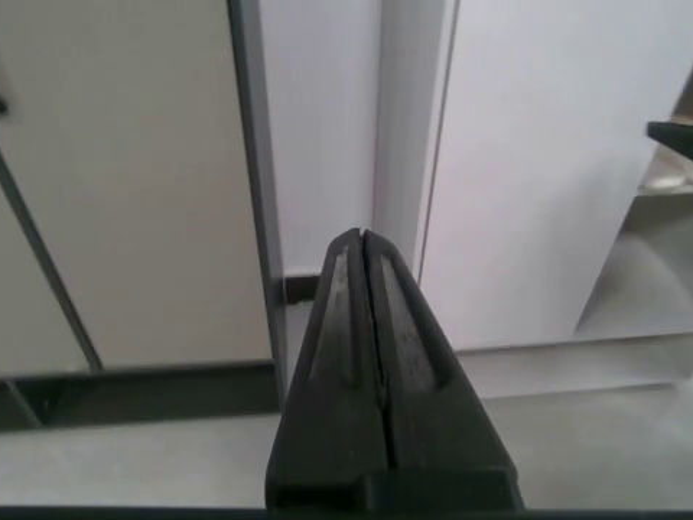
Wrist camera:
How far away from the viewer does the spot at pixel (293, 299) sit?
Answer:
Looks like 828 millimetres.
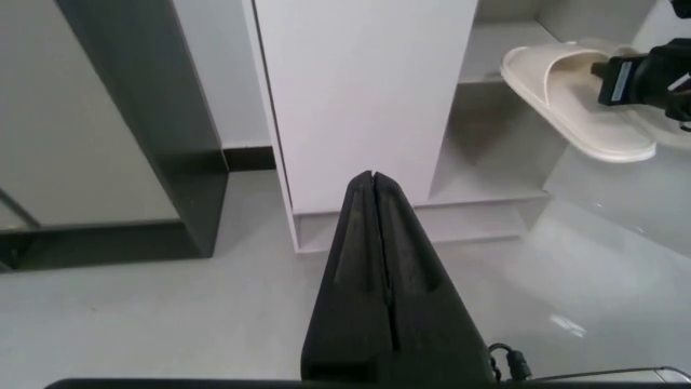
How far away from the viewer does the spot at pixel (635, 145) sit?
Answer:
Looks like 366 millimetres.
